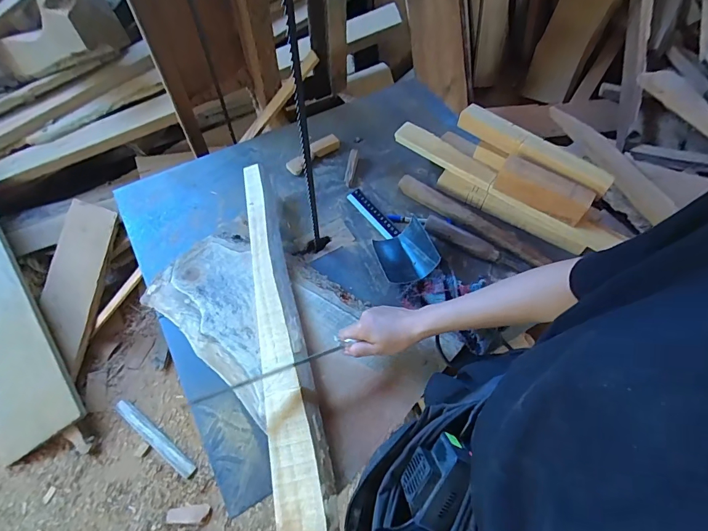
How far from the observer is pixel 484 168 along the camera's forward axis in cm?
74.8

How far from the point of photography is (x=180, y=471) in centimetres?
116.4

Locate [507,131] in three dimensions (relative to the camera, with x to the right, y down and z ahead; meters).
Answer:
(0.284, -0.247, 0.715)

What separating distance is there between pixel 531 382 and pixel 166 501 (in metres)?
1.240

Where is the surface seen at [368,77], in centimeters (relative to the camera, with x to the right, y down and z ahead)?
(5.6, -72.2, 149.2)

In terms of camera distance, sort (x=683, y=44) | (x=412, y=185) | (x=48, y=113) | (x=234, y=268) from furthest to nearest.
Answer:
(x=683, y=44)
(x=48, y=113)
(x=412, y=185)
(x=234, y=268)

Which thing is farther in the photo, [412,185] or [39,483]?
[39,483]

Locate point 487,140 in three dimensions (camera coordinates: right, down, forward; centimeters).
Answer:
(25.3, -23.8, 73.5)

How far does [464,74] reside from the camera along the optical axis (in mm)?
1667

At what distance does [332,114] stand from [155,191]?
415mm

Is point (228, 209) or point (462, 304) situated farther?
point (228, 209)

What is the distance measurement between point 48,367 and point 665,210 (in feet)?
7.103

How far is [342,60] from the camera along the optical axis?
3.593ft

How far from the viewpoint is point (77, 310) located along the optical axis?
131.5 centimetres

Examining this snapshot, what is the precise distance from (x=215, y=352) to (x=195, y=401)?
2.99 inches

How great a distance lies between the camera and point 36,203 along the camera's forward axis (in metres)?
1.468

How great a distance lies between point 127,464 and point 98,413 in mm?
195

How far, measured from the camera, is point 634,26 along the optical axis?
73.89 inches

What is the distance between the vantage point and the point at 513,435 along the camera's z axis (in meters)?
0.273

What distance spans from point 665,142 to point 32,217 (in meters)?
2.746

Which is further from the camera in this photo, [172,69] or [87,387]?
[87,387]

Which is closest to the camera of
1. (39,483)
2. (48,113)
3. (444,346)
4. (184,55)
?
(444,346)

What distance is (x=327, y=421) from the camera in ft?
1.768
